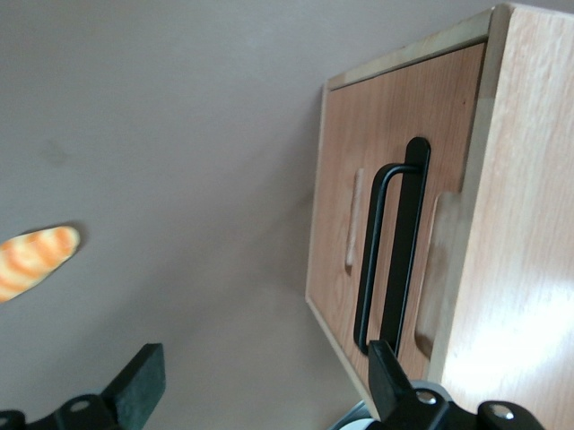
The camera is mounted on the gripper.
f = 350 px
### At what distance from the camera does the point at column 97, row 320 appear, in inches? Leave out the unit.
20

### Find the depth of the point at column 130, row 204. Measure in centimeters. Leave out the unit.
48

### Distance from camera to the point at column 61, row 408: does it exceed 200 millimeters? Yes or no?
no

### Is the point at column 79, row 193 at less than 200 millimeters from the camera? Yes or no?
no

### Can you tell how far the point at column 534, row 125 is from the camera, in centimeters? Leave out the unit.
20

